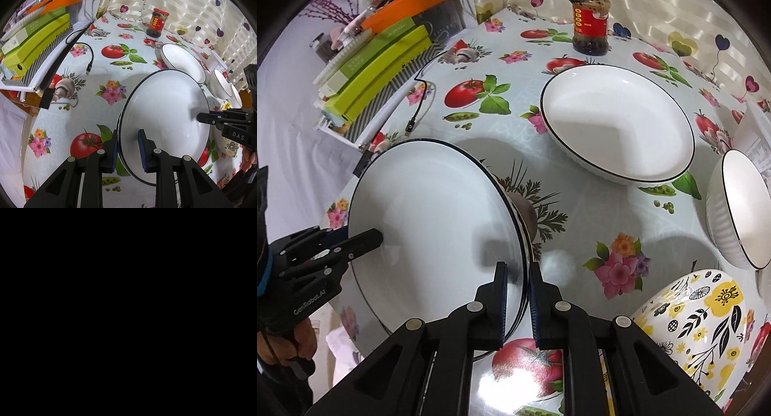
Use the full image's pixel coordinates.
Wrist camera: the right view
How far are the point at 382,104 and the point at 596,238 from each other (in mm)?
474

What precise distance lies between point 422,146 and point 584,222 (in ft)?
0.474

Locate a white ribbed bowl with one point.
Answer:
(738,208)

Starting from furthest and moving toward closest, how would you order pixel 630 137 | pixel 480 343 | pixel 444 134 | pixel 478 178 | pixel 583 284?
pixel 444 134 → pixel 630 137 → pixel 583 284 → pixel 478 178 → pixel 480 343

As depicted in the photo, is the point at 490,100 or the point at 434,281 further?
the point at 490,100

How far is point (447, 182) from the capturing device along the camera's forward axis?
13.9 cm

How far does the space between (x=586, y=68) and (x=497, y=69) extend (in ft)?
0.489

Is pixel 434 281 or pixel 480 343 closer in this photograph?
pixel 480 343

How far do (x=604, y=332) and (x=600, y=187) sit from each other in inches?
5.41

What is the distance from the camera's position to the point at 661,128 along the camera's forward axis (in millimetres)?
169

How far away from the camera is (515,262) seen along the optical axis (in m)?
0.123

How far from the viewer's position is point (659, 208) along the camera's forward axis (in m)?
0.153

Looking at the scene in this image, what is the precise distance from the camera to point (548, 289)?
0.309 ft

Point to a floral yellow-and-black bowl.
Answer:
(691, 320)

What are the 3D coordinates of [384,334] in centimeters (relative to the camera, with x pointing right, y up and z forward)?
(-15.6, -14.3, 16.9)

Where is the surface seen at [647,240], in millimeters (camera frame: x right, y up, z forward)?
(121, -21, 148)

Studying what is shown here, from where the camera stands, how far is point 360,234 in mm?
136

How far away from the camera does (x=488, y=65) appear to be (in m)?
0.266

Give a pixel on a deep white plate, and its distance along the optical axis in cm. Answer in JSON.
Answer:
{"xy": [617, 122], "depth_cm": 18.7}

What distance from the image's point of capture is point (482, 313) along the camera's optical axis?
73mm
